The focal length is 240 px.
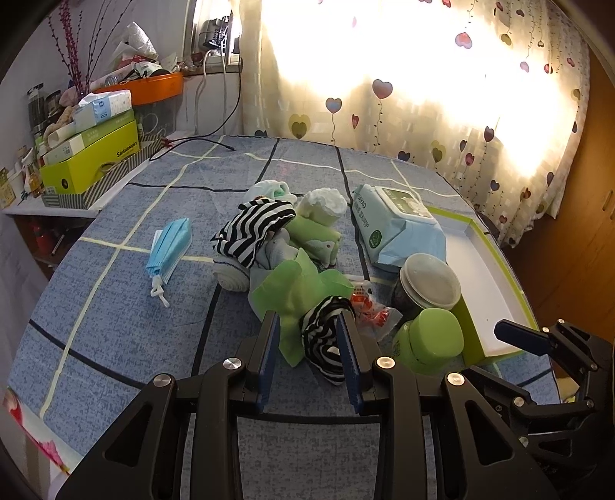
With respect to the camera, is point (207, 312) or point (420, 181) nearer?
point (207, 312)

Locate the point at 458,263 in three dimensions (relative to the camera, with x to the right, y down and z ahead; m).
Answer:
(0.250, 0.008, 0.328)

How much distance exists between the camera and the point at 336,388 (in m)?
0.18

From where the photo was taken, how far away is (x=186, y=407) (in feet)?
0.21

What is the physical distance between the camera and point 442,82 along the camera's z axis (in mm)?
494

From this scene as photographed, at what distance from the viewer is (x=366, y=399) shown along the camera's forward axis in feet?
0.21

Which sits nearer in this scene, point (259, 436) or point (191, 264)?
point (259, 436)

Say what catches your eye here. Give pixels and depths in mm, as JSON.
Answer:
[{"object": "heart-print curtain", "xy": [423, 96], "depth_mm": 532}, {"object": "blue face mask", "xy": [167, 246], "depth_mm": 225}, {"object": "striped black-and-white roll", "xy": [325, 346], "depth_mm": 177}, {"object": "white roll", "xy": [325, 204], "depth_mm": 225}, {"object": "green cloth", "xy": [296, 292], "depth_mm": 191}]

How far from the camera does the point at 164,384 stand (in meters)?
0.06

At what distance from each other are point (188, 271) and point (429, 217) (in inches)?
11.63

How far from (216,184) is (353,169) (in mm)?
301

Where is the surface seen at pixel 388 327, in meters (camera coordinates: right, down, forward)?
(0.079, 0.066, 0.207)

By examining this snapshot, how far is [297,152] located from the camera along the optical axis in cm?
53.0

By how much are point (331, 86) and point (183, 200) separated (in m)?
0.50

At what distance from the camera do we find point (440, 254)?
0.852 feet

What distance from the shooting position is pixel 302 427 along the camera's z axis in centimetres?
15.3

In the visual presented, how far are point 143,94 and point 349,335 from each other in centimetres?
71.0
